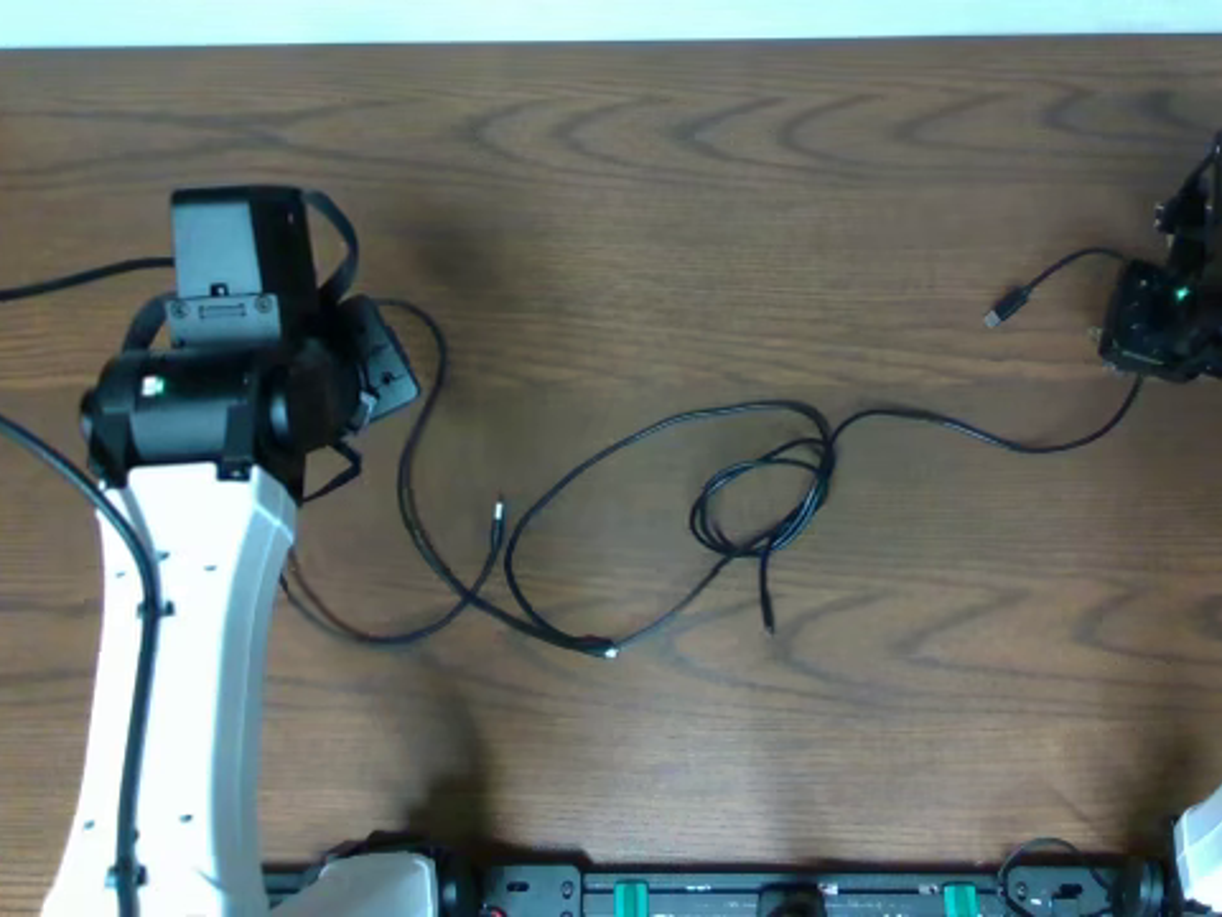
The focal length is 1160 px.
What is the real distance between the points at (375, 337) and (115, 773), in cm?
29.6
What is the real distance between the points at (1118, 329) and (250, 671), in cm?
59.6
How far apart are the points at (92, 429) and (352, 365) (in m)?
0.180
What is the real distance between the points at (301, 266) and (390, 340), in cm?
10.2
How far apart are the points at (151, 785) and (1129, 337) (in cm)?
65.0
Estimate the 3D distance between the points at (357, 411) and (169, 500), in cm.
20.3
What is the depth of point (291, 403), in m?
0.488
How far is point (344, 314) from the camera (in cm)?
64.4
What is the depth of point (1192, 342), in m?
0.762
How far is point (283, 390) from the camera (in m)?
0.480
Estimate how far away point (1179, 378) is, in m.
0.814
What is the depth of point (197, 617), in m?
0.434
